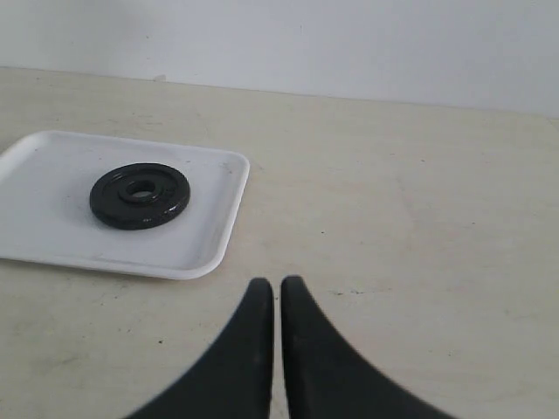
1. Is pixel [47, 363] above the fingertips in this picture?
no
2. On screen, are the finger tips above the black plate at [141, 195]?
no
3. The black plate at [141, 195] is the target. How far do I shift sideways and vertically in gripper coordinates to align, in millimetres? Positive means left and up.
[134, -79]
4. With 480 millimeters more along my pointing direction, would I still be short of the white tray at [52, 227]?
no
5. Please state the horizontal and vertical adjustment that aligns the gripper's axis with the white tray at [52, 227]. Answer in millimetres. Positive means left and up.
[199, -91]
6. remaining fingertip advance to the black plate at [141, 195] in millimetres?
299
